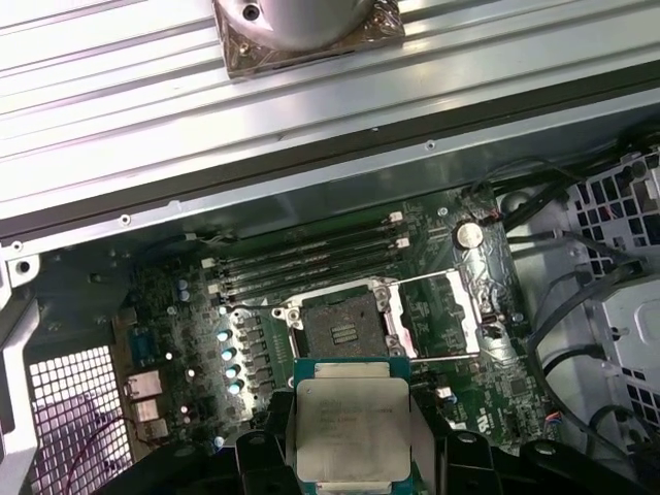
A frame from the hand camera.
Pick the farther one: the cpu seen at column 352, row 427 or the board seen at column 195, row 310.
A. the board
B. the cpu
-> A
Could you check if the surface at column 43, row 339 is closer to the camera than 31 cm?
A. Yes
B. No
-> A
distance camera the surface at column 573, row 417
A. 16 cm
B. 30 cm
C. 9 cm
D. 5 cm
-> B
Please report the distance between the lens and the surface at column 330, row 239.
A. 17 cm
B. 32 cm
C. 61 cm
-> B
For the surface at column 634, row 161 and the surface at column 468, row 48, whose distance to the camera is larger?
A. the surface at column 468, row 48
B. the surface at column 634, row 161
-> A
What depth does the camera see the surface at column 88, row 184 at?
A. 56 cm
B. 35 cm
C. 22 cm
D. 88 cm
-> B
What distance is there between the board seen at column 195, row 310 and the surface at column 411, row 188?
A. 19 cm
B. 11 cm
-> A
